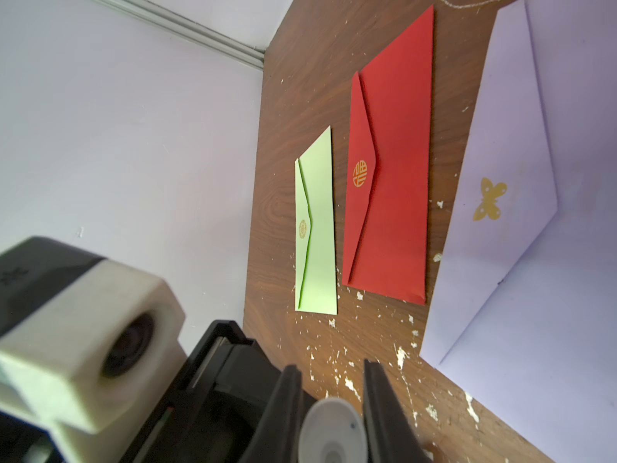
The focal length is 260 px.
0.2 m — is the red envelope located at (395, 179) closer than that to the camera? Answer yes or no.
no
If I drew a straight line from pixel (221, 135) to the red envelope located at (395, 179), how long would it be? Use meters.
0.599
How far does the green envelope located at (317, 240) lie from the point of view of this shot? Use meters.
0.384
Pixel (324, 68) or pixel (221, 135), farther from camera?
pixel (221, 135)
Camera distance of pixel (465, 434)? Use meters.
0.164
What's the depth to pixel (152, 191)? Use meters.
0.649
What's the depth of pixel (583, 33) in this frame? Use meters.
0.130
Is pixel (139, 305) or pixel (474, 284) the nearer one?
pixel (139, 305)
